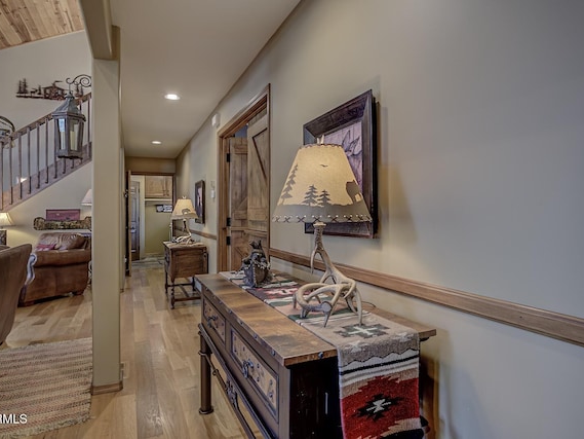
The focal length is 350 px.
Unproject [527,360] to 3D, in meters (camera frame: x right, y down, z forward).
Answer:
(0.62, 0.37, 0.95)

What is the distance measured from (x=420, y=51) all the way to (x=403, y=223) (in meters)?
0.62

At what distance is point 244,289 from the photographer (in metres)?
1.69

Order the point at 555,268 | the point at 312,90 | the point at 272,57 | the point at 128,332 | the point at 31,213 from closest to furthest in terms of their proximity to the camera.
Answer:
the point at 555,268 < the point at 312,90 < the point at 272,57 < the point at 128,332 < the point at 31,213

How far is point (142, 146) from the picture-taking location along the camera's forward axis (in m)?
6.81

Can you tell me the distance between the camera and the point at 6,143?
6.21m

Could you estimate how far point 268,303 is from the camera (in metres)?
1.43

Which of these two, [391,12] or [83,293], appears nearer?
[391,12]

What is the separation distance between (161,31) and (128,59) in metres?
0.63

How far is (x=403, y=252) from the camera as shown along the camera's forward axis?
136 centimetres

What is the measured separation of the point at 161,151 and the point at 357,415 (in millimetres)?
7346

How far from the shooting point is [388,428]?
3.49 feet

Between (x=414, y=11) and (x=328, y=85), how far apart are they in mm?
619

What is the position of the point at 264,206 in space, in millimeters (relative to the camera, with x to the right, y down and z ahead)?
(-261, -124, 3267)

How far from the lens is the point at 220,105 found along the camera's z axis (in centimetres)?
416

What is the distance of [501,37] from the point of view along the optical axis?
102 centimetres

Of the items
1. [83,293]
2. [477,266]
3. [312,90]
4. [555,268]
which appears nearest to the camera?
[555,268]

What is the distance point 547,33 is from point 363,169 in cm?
75

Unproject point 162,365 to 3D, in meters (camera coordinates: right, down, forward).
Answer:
(-1.03, 1.15, 2.76)

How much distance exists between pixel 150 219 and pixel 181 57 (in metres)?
8.29

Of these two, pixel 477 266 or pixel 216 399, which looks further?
pixel 216 399

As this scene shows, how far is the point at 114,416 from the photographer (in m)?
2.07

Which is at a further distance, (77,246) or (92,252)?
(77,246)
